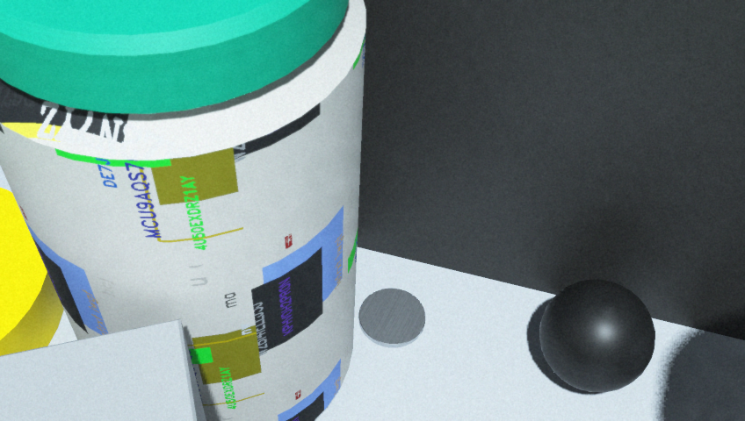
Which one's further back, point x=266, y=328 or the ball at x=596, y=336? ball at x=596, y=336
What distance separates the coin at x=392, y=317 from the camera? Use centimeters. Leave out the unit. 24.7
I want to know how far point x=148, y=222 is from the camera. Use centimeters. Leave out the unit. 14.1
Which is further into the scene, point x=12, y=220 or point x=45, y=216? point x=12, y=220
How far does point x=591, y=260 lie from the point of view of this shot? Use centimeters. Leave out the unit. 24.1
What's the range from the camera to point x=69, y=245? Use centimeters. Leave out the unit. 15.2
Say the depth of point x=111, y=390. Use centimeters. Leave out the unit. 14.6
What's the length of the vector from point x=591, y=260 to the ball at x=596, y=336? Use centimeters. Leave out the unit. 3.1
